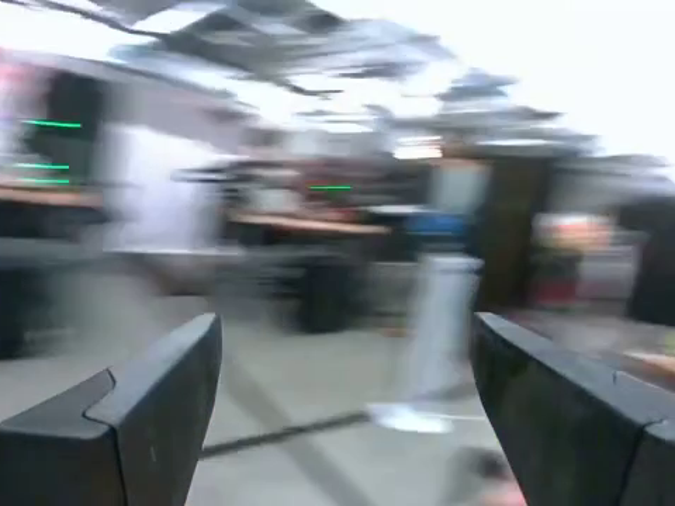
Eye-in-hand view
**How far from the camera would you say the spot at 170,115 is?
(A) 2.04 metres (B) 4.12 metres**
(B) 4.12 metres

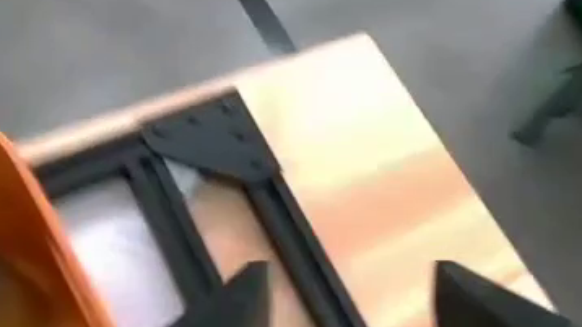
**How far from the camera would you say the spot at 60,88 is?
(A) 1.28 metres (B) 0.30 metres (C) 0.62 metres**
(A) 1.28 metres

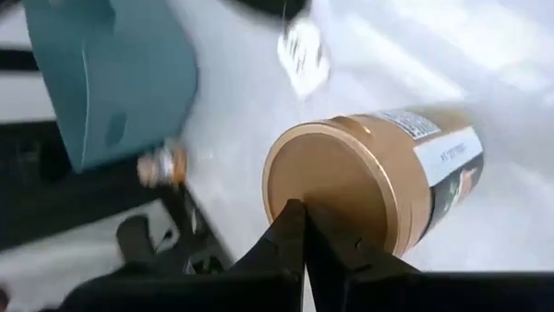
**How far from the camera would you say the spot at 206,263 is?
(A) 0.36 metres (B) 0.55 metres (C) 1.25 metres (D) 0.83 metres**
(A) 0.36 metres

